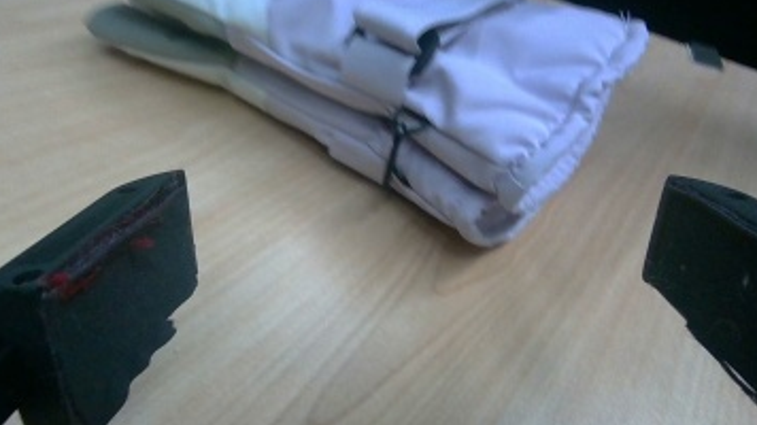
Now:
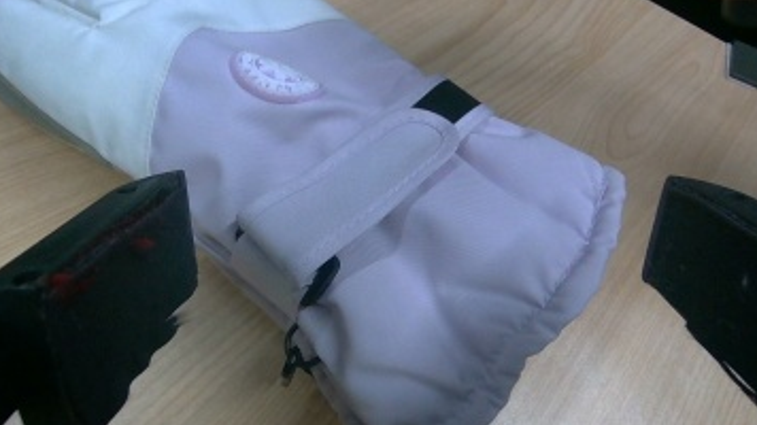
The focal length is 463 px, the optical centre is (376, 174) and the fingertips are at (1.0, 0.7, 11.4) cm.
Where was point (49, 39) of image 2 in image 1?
out of view
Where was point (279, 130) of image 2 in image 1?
out of view
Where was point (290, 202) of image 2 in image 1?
[396, 0]
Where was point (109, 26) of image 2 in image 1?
out of view
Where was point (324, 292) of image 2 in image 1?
[428, 61]
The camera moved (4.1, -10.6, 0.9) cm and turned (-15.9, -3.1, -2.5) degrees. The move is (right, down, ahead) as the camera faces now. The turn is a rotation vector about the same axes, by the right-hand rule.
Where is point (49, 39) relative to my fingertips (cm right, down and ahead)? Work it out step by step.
Same point in image 1: out of view, so can't triangulate
Depth ≈ 15.6 cm
Right of the camera = (x − centre x) × depth / focal length = (49 − 376) × 15.6 / 463 = -11.0 cm
Down from the camera = (y − centre y) × depth / focal length = (39 − 174) × 15.6 / 463 = -4.5 cm
Offset = (right, down, depth) − fingertips = (-11.0, -4.5, 15.6) − (1.0, 0.7, 11.4) = (-12.0, -5.2, 4.2) cm
Between the fingers? no
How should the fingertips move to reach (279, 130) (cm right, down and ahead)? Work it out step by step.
Same point in image 1: out of view, so can't triangulate
Depth ≈ 14.2 cm
Right of the camera = (x − centre x) × depth / focal length = (279 − 376) × 14.2 / 463 = -3.0 cm
Down from the camera = (y − centre y) × depth / focal length = (130 − 174) × 14.2 / 463 = -1.3 cm
Offset = (right, down, depth) − fingertips = (-3.0, -1.3, 14.2) − (1.0, 0.7, 11.4) = (-4.0, -2.0, 2.8) cm
Between the fingers? no
